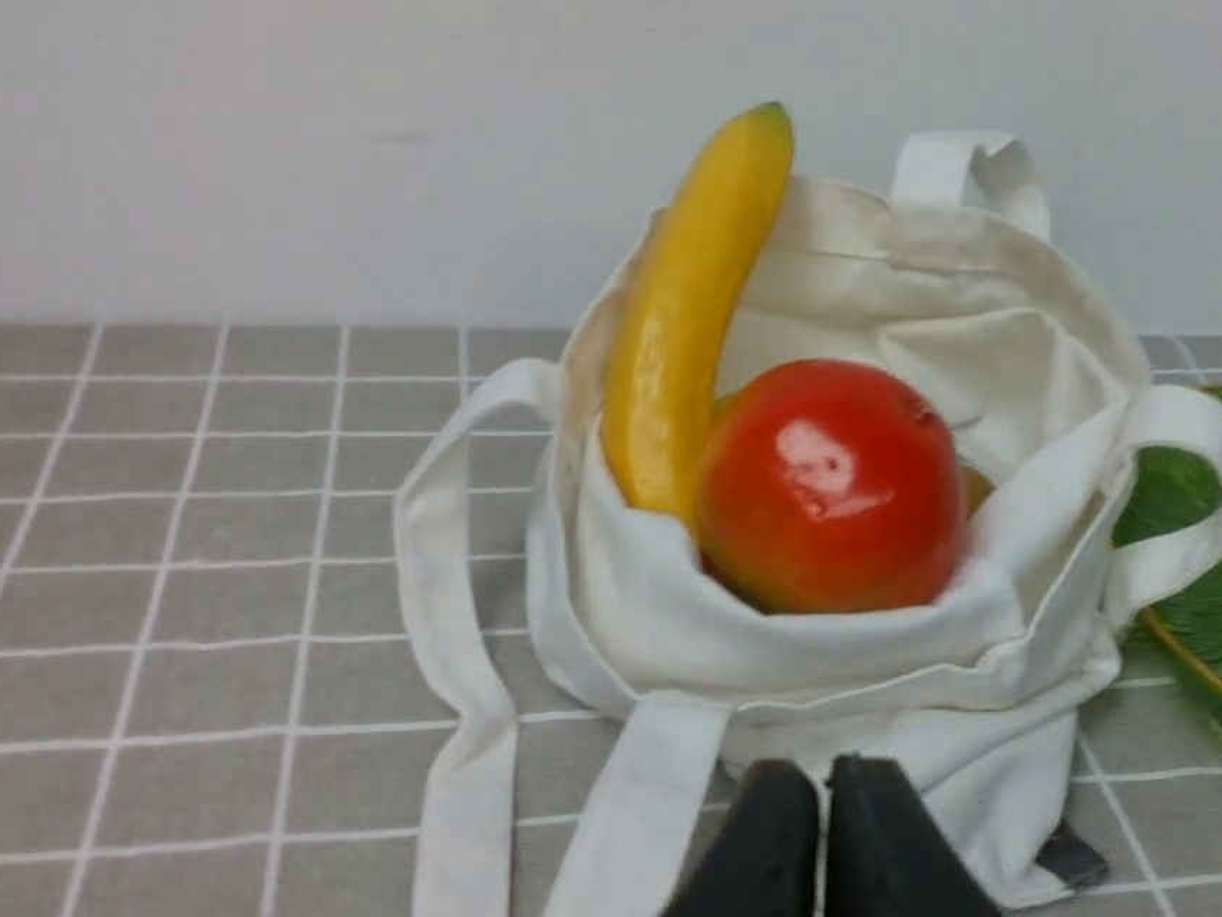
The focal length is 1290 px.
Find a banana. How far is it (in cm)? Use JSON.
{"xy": [714, 227], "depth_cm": 40.1}
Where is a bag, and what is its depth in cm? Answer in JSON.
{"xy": [918, 284], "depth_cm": 45.6}
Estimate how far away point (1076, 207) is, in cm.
59.5
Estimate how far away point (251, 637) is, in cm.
41.5
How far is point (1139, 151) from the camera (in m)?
0.58
